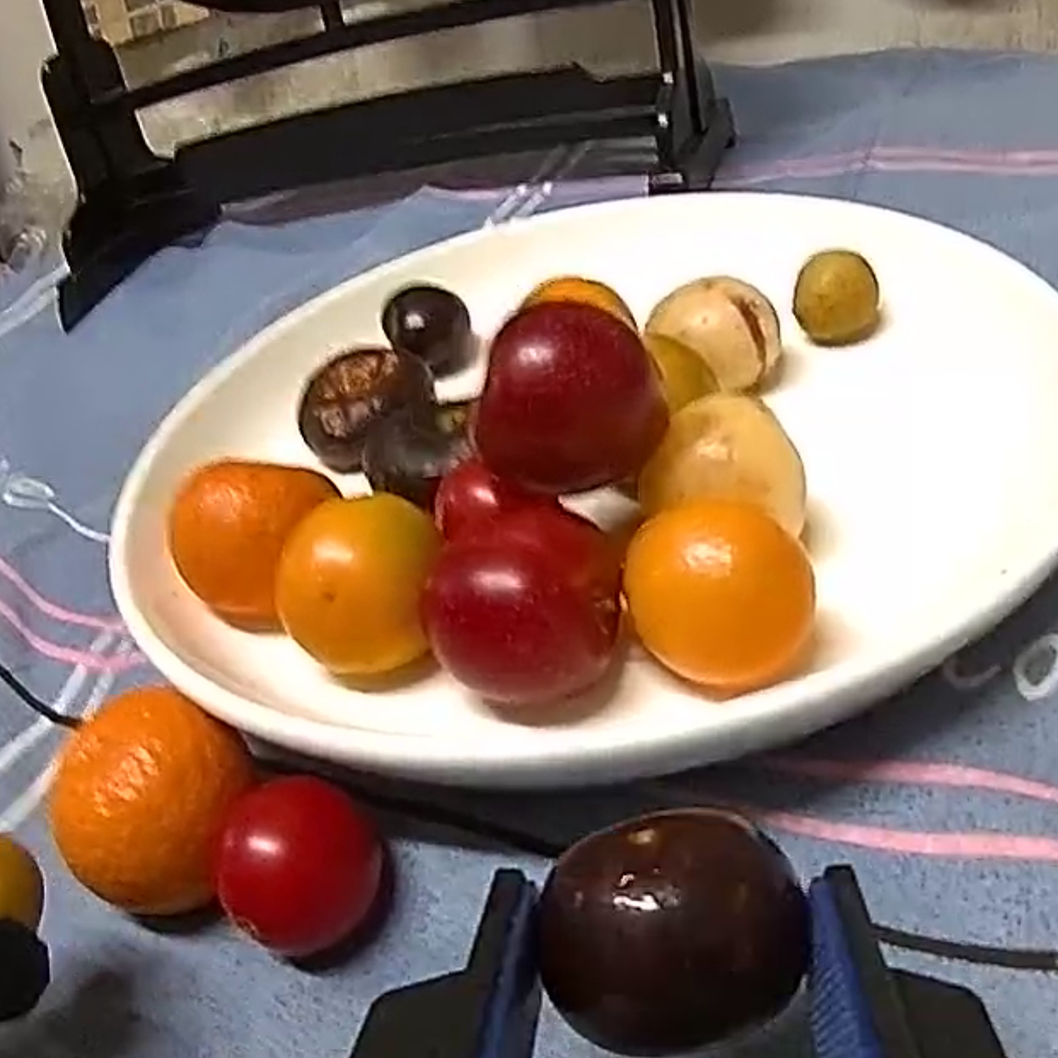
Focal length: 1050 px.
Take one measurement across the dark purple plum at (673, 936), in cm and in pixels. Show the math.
Physical span ≈ 2.7 cm
Edges: (634, 817), (710, 1045)
Span in the image = √((710 - 634)² + (1045 - 817)²) = 240 px
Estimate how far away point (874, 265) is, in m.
0.309
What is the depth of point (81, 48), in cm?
44.9
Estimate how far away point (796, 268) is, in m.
0.322
